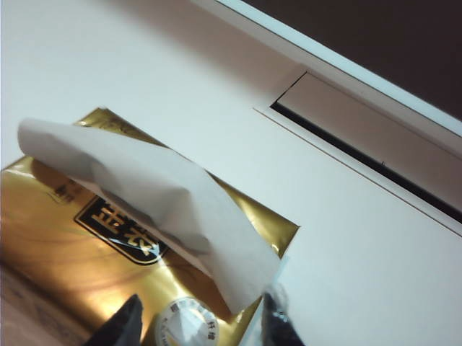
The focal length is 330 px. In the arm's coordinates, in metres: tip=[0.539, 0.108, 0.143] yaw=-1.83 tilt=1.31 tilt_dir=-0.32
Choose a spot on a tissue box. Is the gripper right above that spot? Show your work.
Tissue box: pixel (69, 244)
Where the gripper would land: (185, 340)
Offset right in the picture ~ -0.052 m
Offset up in the picture ~ 0.032 m
Picture right, in the arm's axes = (cos(yaw), sin(yaw)) = (cos(-1.83), sin(-1.83)) = (-0.256, -0.967)
Picture up, in the arm's axes = (-sin(yaw), cos(yaw)) = (0.967, -0.256)
Move = offset right * picture right + offset up * picture up = -0.052 * (-0.256, -0.967) + 0.032 * (0.967, -0.256) = (0.044, 0.042) m
New position = tip + move = (0.539, 0.108) + (0.044, 0.042) = (0.583, 0.150) m
Length of the move = sqrt(0.044**2 + 0.042**2) = 0.061 m
Lined up (within 0.02 m)? 0.061 >= 0.02, so no
